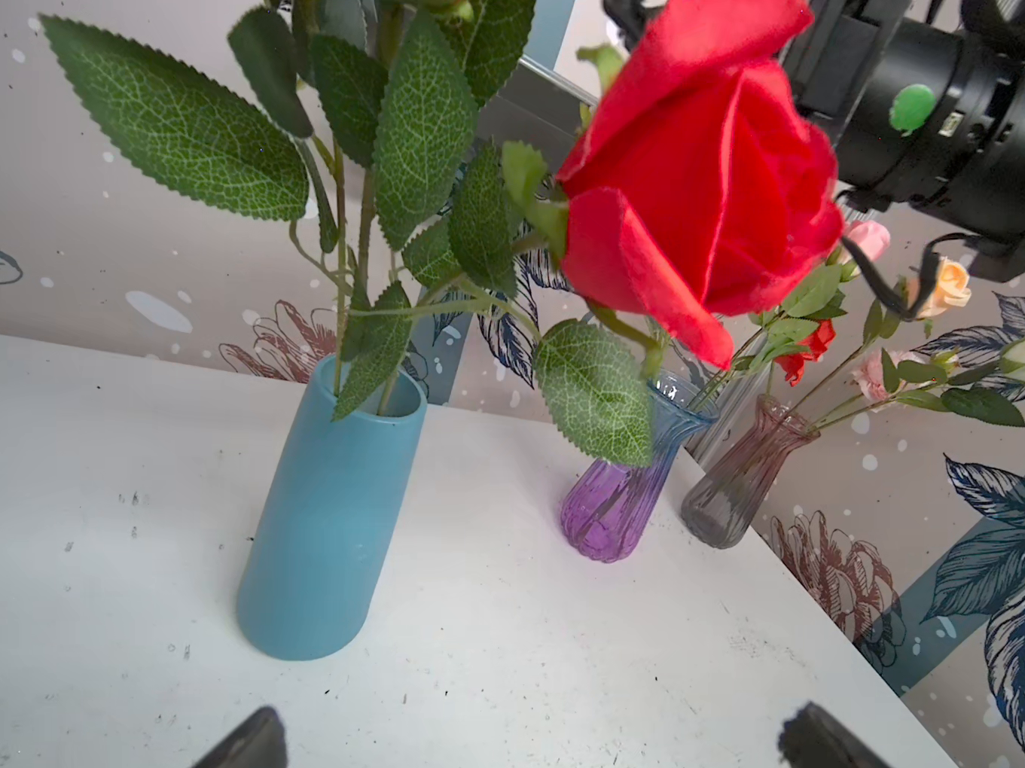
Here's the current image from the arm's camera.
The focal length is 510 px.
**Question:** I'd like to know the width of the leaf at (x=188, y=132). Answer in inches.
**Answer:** about 1.4 in

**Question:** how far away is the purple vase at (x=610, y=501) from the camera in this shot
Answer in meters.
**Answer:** about 0.606 m

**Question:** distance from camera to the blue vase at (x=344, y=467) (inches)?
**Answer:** about 12.2 in

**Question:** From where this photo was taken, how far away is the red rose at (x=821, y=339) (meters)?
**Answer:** about 0.579 m

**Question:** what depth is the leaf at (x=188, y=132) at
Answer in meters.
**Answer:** about 0.171 m

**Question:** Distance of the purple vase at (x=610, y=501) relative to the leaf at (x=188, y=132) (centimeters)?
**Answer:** about 50.9 cm

